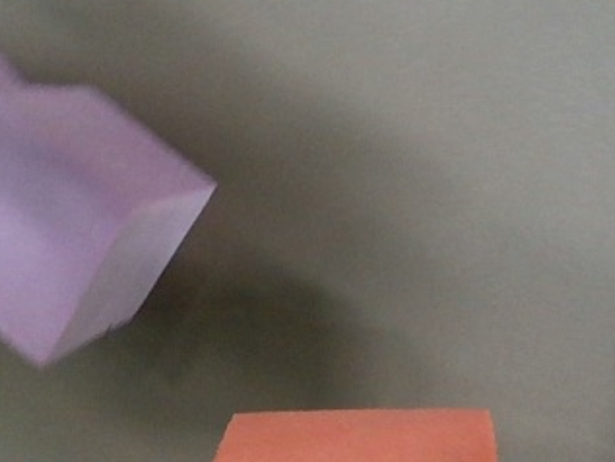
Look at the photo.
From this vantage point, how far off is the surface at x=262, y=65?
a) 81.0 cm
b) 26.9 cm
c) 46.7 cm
b
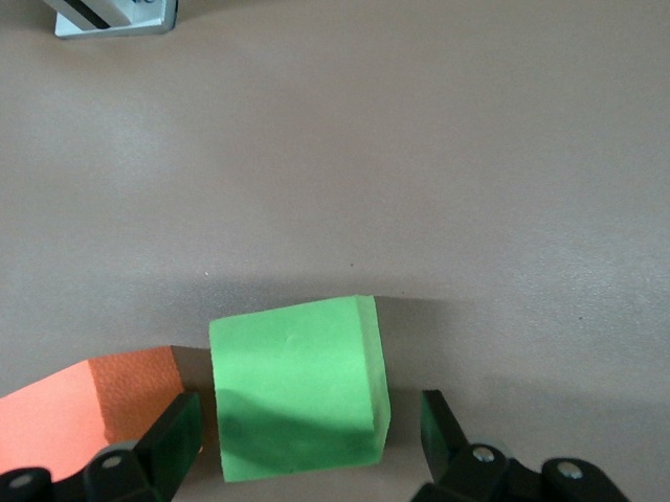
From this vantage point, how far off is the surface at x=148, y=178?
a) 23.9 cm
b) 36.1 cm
a
